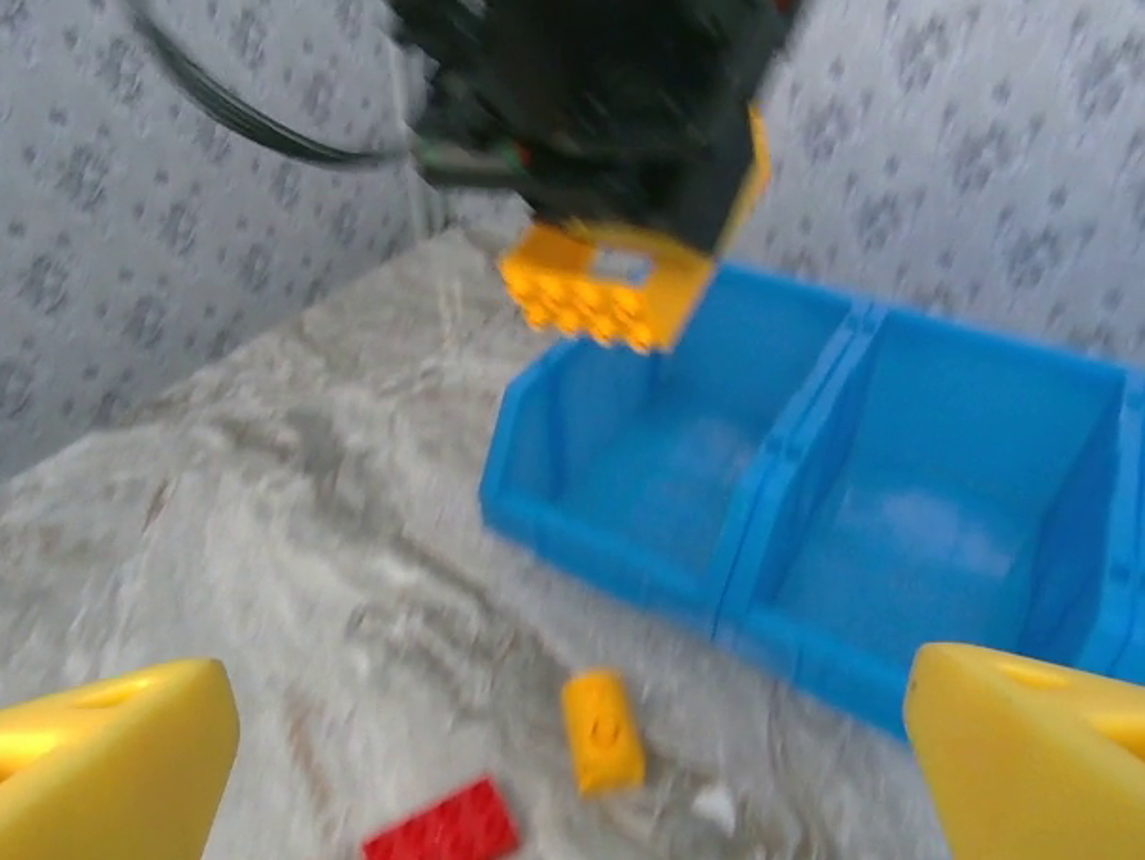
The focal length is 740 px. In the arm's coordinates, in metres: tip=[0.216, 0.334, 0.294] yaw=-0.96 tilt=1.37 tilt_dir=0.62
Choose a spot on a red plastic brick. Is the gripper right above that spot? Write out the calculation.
Red plastic brick: pixel (465, 826)
Spot straight below the gripper: below the image
Gap right in the image ~ -0.057 m
Gap up in the image ~ 0.093 m
Image right, in the arm's axes = (cos(yaw), sin(yaw)) = (cos(-0.96), sin(-0.96)) = (0.574, -0.819)
Image up, in the arm's axes = (-sin(yaw), cos(yaw)) = (0.819, 0.574)
Move = gap right * image right + gap up * image up = -0.057 * (0.574, -0.819) + 0.093 * (0.819, 0.574) = (0.043, 0.100) m
Goal = tip + move = (0.216, 0.334) + (0.043, 0.100) = (0.259, 0.434) m
Length of the move = sqrt(0.043**2 + 0.100**2) = 0.109 m
Lined up (within 0.02 m)? 0.109 >= 0.02, so no
